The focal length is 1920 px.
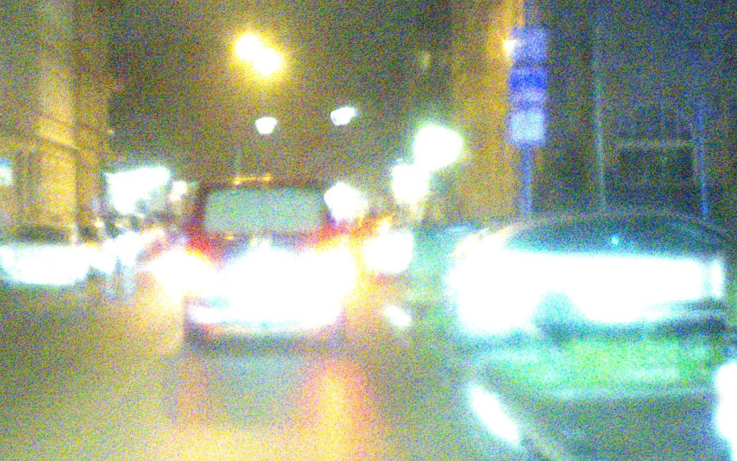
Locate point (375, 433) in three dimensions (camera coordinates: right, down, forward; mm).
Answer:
(51, 1450, 13822)

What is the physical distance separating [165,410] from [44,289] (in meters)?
26.0

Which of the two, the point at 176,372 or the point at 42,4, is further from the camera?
the point at 42,4

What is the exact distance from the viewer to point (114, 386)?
56.4ft

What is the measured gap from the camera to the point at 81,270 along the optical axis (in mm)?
40903

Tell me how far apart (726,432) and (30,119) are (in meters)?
49.4

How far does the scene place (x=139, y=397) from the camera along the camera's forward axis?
53.4ft

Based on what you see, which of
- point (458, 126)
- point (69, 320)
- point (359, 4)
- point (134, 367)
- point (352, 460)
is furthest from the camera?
point (458, 126)

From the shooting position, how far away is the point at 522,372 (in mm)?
17535

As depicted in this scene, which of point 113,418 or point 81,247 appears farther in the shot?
point 81,247

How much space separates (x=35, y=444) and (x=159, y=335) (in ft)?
34.0

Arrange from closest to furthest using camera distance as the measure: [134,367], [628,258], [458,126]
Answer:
1. [134,367]
2. [628,258]
3. [458,126]

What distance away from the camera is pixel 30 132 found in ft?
187

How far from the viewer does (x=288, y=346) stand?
2077 centimetres

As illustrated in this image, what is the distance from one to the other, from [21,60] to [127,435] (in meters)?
50.9

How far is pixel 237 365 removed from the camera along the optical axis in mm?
20548

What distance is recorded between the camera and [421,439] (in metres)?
13.4

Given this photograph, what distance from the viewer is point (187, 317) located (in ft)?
67.5

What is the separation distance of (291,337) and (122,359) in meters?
1.82

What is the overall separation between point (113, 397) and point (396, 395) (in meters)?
2.48

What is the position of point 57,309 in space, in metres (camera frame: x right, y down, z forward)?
(-6.59, 1.65, 40.55)

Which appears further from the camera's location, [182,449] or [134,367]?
[134,367]

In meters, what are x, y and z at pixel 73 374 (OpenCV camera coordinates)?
(-2.92, 1.41, 18.97)
